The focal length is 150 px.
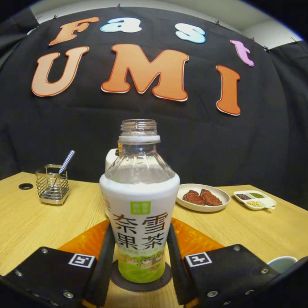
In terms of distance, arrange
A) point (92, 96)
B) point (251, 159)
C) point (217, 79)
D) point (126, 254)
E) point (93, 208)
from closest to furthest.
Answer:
point (126, 254) < point (93, 208) < point (92, 96) < point (217, 79) < point (251, 159)

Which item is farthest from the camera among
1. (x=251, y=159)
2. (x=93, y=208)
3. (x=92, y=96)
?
(x=251, y=159)

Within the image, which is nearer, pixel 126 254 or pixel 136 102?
pixel 126 254

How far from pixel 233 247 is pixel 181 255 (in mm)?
36

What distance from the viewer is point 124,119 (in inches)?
20.80

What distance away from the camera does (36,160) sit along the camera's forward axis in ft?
1.65

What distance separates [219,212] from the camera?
33.6 cm

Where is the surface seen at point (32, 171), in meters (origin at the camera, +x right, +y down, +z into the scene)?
(-0.543, 0.090, 0.506)

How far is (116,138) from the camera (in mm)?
536

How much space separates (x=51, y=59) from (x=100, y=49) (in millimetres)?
251

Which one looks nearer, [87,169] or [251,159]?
[87,169]

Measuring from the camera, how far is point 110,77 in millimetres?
491

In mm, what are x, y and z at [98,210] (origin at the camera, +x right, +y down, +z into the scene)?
(-123, 144, 295)

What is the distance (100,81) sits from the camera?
0.49 metres

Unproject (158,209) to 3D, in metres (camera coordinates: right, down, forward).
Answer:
(0.003, 0.040, 0.090)

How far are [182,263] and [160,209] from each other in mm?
46

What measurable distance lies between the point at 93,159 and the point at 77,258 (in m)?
0.52

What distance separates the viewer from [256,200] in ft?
1.25

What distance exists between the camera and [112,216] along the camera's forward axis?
0.10 metres

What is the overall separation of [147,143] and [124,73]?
545 mm

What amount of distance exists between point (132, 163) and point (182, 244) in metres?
0.08

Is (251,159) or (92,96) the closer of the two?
(92,96)

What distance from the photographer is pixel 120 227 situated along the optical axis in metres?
0.10
